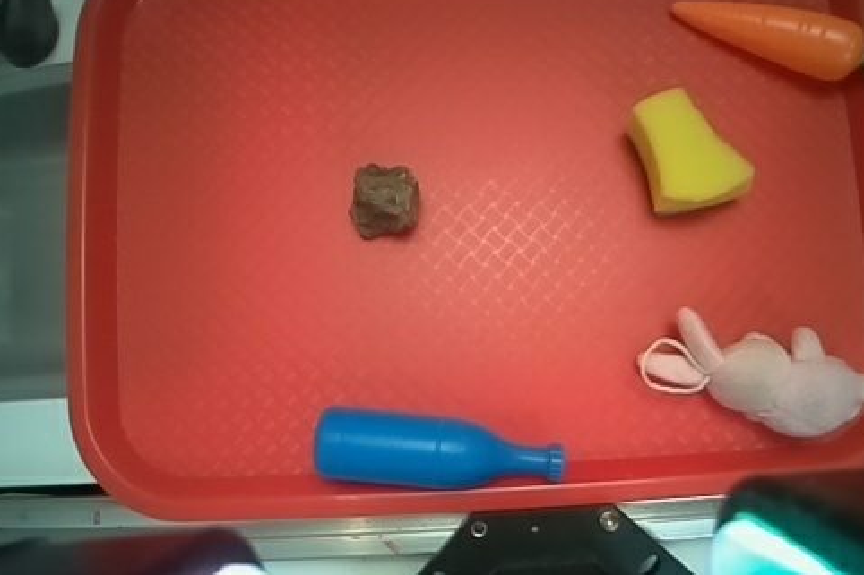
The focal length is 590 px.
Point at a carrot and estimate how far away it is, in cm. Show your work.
Location: (775, 38)
Edge pixels: (791, 71), (808, 10)
Apparent size = sqrt((808 - 791)^2 + (71 - 10)^2) = 63 px
True size: about 3.2 cm
Depth = focal length * true size / apparent size = 590 * 3.2 / 63 = 30.0 cm
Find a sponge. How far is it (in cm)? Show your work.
Location: (689, 153)
Edge pixels: (670, 90), (709, 206)
Apparent size = sqrt((709 - 670)^2 + (206 - 90)^2) = 122 px
True size: about 6.3 cm
Depth = focal length * true size / apparent size = 590 * 6.3 / 122 = 30.5 cm
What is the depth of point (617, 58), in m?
0.31
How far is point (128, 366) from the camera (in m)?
0.30
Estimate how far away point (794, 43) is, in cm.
29.6
